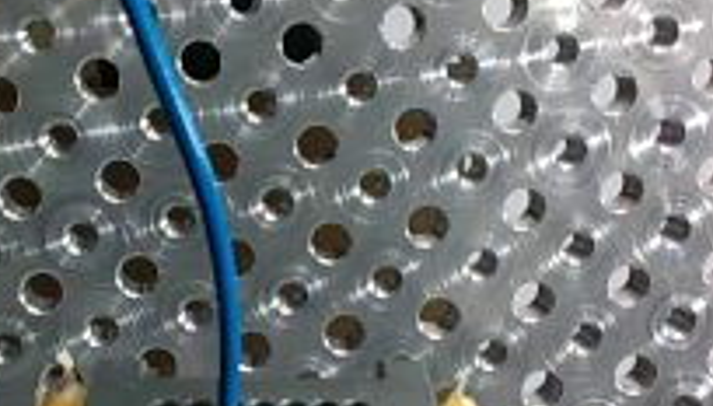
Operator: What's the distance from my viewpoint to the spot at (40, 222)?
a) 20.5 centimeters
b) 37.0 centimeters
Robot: a
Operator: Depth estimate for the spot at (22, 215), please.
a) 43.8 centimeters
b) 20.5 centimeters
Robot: b
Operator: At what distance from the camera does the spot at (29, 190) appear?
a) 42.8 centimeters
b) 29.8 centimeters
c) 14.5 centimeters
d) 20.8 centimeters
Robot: d
